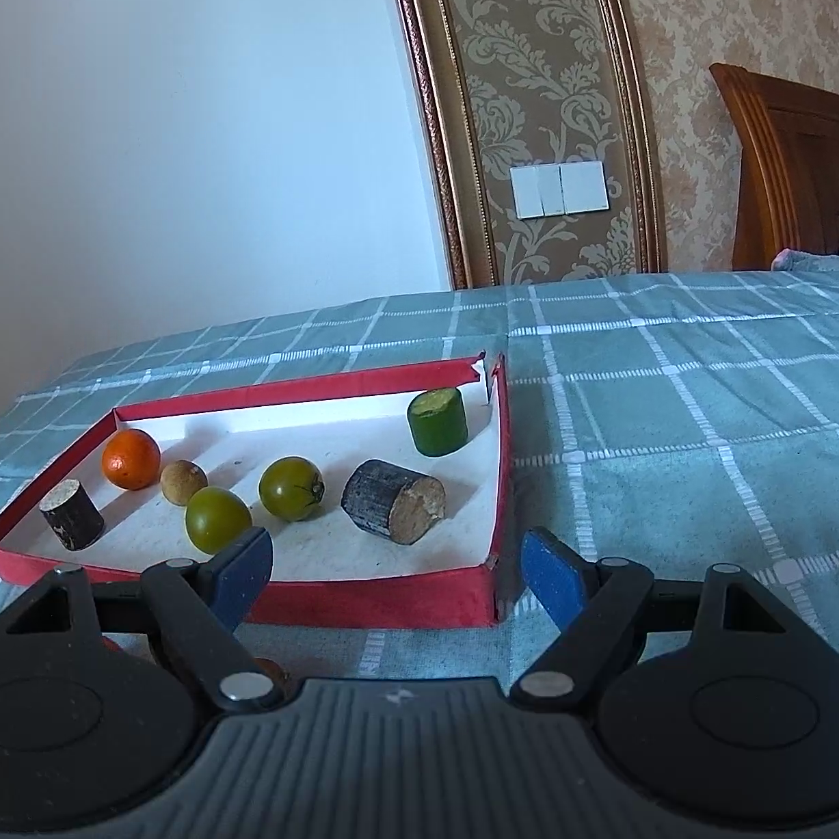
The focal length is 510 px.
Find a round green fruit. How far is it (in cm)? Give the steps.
Position in the image: (290, 487)
Edges: (263, 475), (321, 501)
Size in pixels = √((321 − 263)² + (501 − 475)²) = 64 px
Actual size ≈ 3.4 cm
Distance = focal length × actual size / size in pixels = 510 × 3.4 / 64 = 27.1 cm
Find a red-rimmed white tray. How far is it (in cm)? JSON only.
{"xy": [393, 585], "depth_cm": 17.6}
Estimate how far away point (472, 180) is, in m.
0.760
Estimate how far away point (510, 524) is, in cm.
23.9
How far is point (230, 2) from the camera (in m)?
0.661
